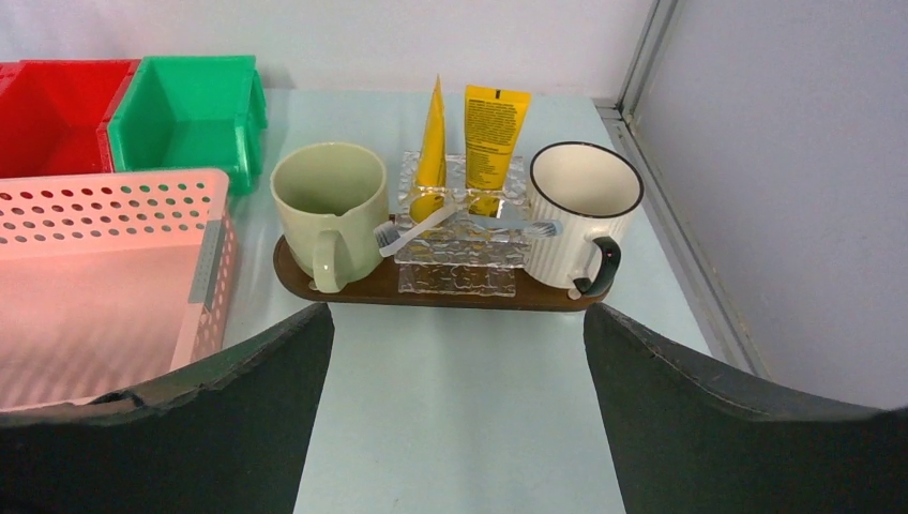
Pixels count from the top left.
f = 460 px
What left-right shift would put the TCP in line with the pink basket seen at [118, 241]? Use a full sentence. Answer: Relative to the jaws, the side-to-side position of the pink basket seen at [118, 241] is 315 mm left.
Is the yellow tube seen at [496, 107] leftward or rightward of the gripper? Use a full sentence. Answer: To line up with the yellow tube seen at [496, 107], the gripper must shift right.
How far away along the pointing direction is the pink basket seen at [118, 241] from the gripper fingertips? Use a full sentence. Answer: The fingertips would draw even with the pink basket seen at [118, 241] after a forward move of 200 mm.
